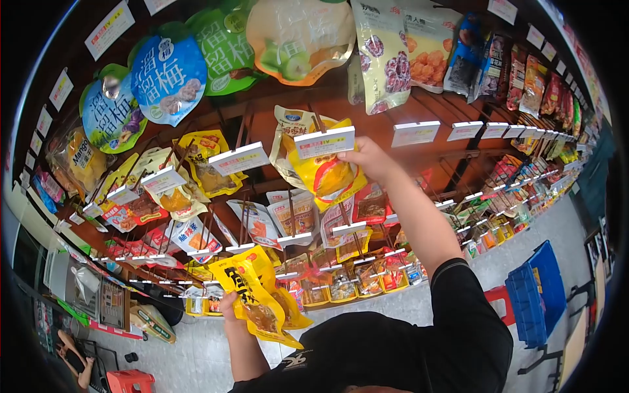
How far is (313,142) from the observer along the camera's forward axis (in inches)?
10.38

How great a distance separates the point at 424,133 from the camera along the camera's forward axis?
0.899 ft

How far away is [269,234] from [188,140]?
43.2 cm

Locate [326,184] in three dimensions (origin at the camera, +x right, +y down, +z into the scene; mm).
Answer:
(28, -34, 414)

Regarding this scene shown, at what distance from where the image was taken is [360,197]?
0.649 metres

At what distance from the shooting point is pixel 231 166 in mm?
276

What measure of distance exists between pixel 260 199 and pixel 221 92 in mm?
404

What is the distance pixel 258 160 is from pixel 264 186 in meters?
0.350

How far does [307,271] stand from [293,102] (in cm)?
74.6

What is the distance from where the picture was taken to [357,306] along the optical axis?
1.341 meters

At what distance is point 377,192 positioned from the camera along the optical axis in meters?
0.648

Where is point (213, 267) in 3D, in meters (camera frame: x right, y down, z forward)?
(-0.212, 0.141, 0.383)

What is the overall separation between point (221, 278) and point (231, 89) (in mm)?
372

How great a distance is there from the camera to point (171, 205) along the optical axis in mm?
445

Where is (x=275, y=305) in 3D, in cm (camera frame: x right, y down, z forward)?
(-6.5, 18.2, 31.5)

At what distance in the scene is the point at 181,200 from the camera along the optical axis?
0.440 meters

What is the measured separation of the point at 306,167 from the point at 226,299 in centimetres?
32.3

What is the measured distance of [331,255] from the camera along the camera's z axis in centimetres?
92.8
